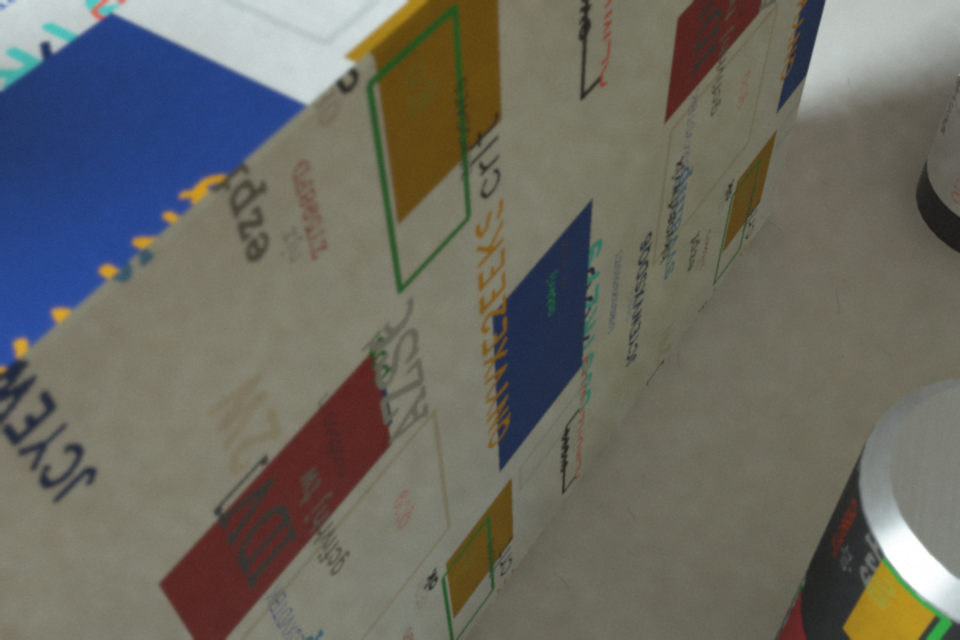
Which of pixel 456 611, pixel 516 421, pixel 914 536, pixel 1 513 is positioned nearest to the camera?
pixel 1 513

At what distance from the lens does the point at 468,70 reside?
0.168 meters

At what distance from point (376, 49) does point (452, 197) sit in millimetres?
41

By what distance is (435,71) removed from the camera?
0.160 m

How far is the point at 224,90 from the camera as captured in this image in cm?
14.1

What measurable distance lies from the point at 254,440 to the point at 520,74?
7.5 cm

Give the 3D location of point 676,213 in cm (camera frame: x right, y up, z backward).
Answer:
(5.4, 2.9, -30.1)

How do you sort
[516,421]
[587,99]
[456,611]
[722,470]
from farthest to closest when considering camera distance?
1. [722,470]
2. [456,611]
3. [516,421]
4. [587,99]

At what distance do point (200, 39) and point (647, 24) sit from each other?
10.5cm

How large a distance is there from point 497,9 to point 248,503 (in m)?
0.086

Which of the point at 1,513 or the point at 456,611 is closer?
the point at 1,513

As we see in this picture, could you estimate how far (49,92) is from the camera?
14.2 cm

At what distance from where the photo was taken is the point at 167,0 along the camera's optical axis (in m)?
0.154

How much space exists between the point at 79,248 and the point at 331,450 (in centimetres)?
7.2

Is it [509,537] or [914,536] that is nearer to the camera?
[914,536]

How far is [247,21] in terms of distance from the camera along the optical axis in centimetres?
15.0

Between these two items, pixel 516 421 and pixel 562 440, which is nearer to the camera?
pixel 516 421

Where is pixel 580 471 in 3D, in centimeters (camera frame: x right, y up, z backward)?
(3.1, -4.7, -33.9)

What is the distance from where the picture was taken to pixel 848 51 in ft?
1.527

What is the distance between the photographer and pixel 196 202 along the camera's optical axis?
0.423 feet

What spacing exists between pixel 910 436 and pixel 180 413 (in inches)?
5.00

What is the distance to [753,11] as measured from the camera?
10.94 inches

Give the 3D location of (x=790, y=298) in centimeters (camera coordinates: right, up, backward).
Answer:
(10.9, 0.8, -38.5)
